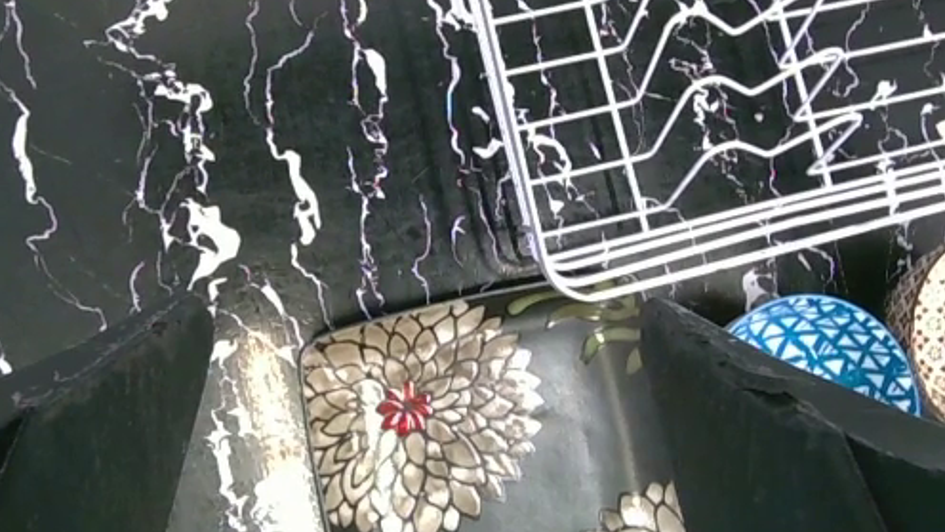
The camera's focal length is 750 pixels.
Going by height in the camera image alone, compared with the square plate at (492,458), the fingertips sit higher.
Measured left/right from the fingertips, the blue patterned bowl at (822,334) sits 19.8 cm right.
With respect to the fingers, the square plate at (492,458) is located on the right.
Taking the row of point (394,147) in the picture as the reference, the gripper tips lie below it.
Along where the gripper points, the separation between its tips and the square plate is 7.6 cm.
